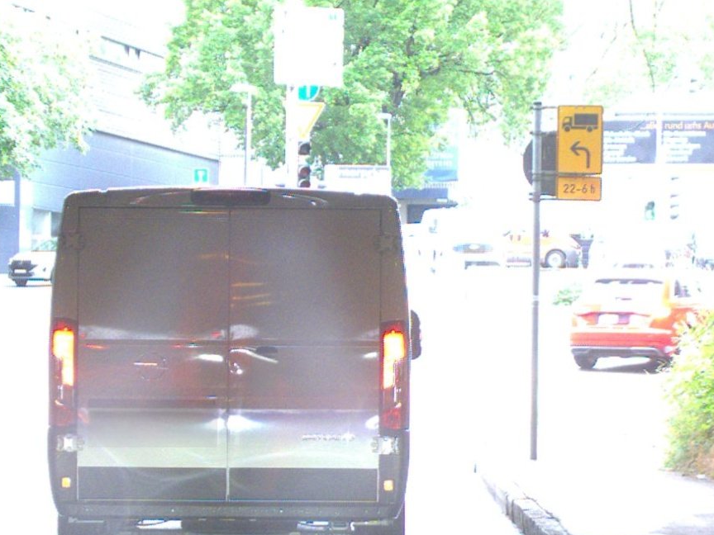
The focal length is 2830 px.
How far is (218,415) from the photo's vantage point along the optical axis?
15265 mm

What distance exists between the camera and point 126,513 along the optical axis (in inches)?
598

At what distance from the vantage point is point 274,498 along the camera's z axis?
50.2 feet

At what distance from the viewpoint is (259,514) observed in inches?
601

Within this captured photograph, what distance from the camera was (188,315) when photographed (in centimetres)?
1530

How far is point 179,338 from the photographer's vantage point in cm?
1528

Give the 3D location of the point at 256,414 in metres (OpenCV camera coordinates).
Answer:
(-0.54, 0.79, 15.27)

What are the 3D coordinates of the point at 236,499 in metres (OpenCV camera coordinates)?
(-0.65, 1.24, 15.24)

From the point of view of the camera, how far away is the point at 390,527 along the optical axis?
15192 millimetres

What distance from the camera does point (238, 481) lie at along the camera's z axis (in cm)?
1524

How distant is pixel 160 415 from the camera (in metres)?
15.3
